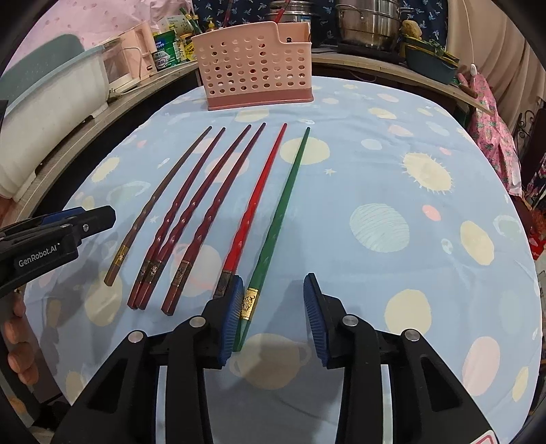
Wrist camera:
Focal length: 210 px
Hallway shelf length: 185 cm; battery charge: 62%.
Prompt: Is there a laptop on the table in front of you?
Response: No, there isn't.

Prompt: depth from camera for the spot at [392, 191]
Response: 6.5 in

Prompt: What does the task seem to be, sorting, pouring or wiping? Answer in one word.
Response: Sorting

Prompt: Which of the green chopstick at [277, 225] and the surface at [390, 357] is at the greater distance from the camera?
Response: the green chopstick at [277, 225]

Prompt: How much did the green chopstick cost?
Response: I can't tell the green chopstick's price from the photo.

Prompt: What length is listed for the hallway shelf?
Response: 185 cm

